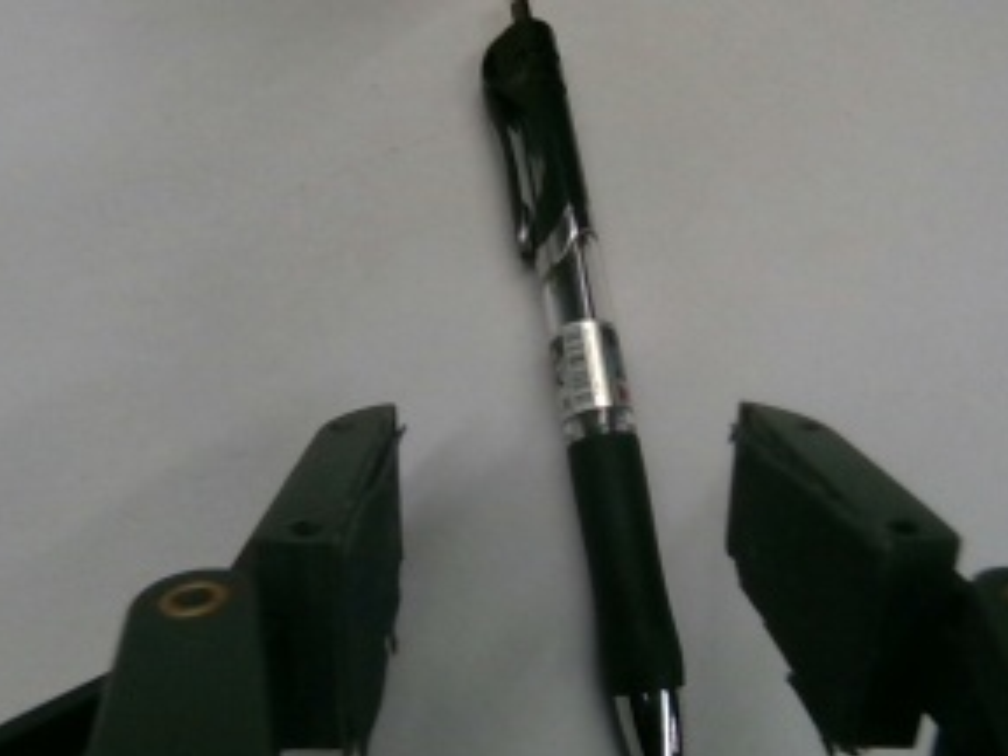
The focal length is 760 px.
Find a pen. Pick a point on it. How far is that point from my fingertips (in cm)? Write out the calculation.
Where the fingertips would meet: at (552, 470), depth ≈ 11.4 cm
Pen: at (638, 645), depth ≈ 11.0 cm
Forward = object depth - fingertip depth = 11.0 - 11.4 = -0.4 cm
Right of the fingertips ≈ 1.2 cm
Down from the fingertips ≈ 2.5 cm
Distance = sqrt(forward^2 + right^2 + down^2) = sqrt((-0.4)^2 + 1.2^2 + 2.5^2) = 2.8 cm
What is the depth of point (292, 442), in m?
0.124
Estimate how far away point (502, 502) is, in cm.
12.4
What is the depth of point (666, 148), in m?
0.154
